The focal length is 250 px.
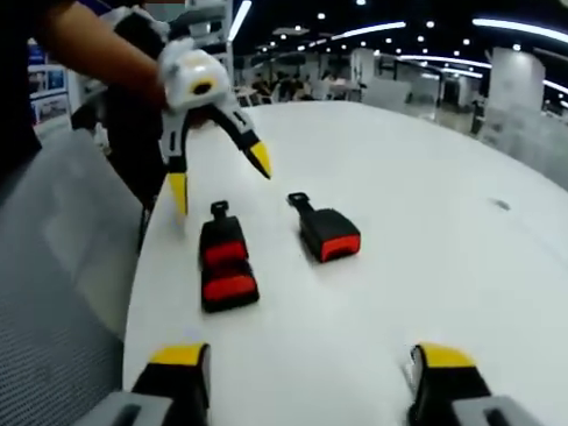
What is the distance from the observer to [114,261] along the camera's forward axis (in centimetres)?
24.9

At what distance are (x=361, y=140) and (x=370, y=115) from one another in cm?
54.4

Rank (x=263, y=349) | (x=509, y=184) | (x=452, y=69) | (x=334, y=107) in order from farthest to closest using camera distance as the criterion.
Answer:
(x=452, y=69) > (x=334, y=107) > (x=509, y=184) > (x=263, y=349)

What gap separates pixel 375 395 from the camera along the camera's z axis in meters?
0.13

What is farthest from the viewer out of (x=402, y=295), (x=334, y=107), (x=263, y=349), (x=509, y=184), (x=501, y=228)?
(x=334, y=107)

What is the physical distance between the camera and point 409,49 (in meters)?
4.31

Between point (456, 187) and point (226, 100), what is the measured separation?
43.4 cm

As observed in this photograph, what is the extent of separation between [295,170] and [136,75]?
1.093 ft

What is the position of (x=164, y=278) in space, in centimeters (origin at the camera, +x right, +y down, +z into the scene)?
(-13.4, 6.9, 24.4)

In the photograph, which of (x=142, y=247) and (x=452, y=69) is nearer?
(x=142, y=247)

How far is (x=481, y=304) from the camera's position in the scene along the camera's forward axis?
177 millimetres

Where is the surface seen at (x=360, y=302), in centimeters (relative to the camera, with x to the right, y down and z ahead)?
(6.8, 7.9, 20.4)

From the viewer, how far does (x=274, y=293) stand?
220mm

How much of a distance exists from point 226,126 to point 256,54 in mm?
6225

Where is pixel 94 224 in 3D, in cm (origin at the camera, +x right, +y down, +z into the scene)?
(-23.8, 0.6, 24.2)

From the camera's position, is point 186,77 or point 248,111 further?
point 248,111

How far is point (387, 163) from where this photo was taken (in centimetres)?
49.9

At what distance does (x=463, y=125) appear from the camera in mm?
3694

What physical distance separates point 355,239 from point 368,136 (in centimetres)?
56.1

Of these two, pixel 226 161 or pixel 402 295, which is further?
pixel 226 161

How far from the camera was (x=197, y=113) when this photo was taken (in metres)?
0.29

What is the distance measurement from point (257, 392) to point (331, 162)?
0.45 m

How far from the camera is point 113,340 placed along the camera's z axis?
177 mm
